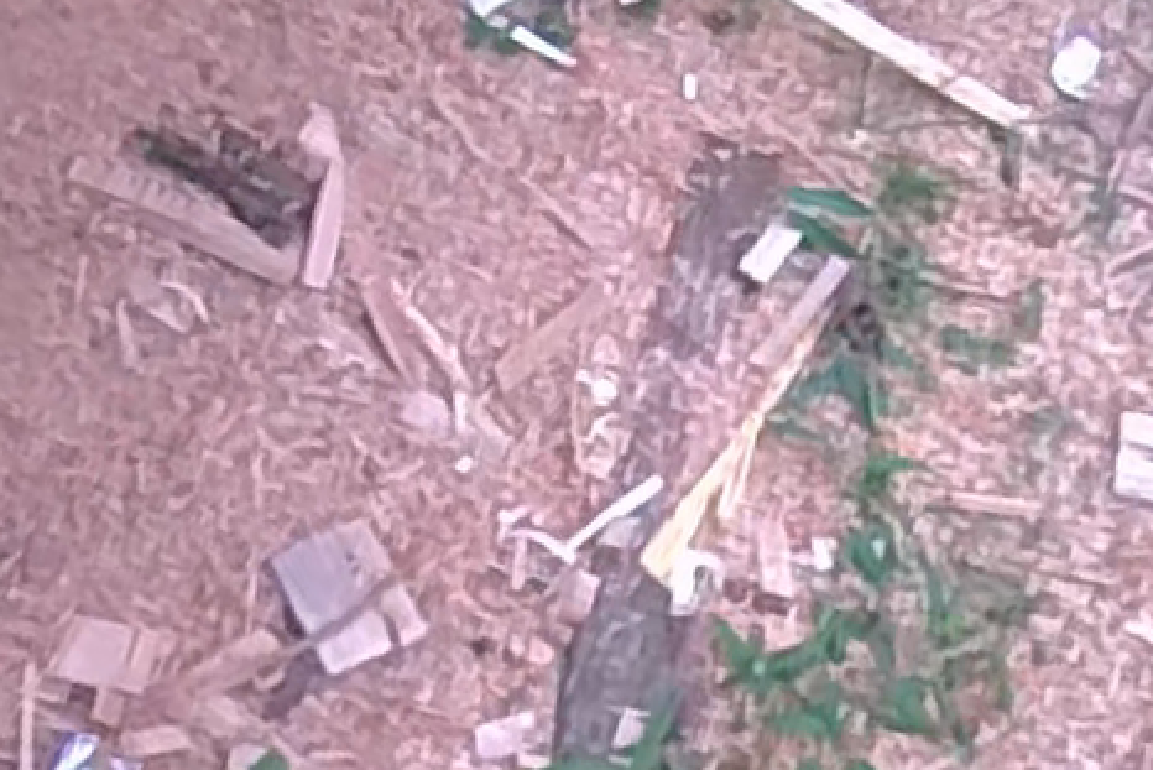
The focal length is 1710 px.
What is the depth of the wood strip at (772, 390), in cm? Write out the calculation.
Opposite edges: (837, 257), (654, 578)
Physical size ≈ 33.1 cm
Apparent size = √((837 - 654)² + (578 - 257)²) = 369 px
Depth = focal length × physical size / apparent size = 1710 × 33.1 / 369 = 153.4 cm
